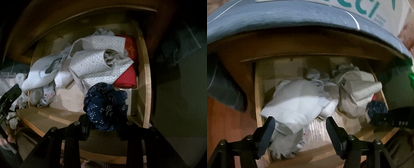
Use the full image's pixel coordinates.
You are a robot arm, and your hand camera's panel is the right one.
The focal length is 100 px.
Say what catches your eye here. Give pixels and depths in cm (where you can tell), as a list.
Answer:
- white garment [295,107]: 14.7 cm
- blue-grey bedcover [285,18]
- open wooden drawer [314,158]: 15.4 cm

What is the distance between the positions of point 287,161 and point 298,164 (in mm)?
28

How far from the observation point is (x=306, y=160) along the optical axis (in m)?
0.15

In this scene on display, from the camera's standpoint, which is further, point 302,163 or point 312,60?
point 312,60

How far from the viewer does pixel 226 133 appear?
0.32 meters

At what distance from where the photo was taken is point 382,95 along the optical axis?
0.26 m

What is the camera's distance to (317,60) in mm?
334

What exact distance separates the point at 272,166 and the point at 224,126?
451mm

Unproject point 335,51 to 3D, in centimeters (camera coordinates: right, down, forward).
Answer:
(4.2, -5.3, 15.1)

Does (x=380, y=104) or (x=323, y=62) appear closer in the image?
(x=380, y=104)

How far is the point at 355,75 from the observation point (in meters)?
0.24

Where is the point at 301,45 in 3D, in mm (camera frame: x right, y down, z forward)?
(-11, -51, 124)

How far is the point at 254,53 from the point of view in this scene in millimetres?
110

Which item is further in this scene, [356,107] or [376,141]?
[356,107]

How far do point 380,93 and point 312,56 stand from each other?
0.873 feet

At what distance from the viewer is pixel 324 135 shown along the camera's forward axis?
22.8 cm

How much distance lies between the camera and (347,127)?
0.26 m

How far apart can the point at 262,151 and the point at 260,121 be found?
0.340ft
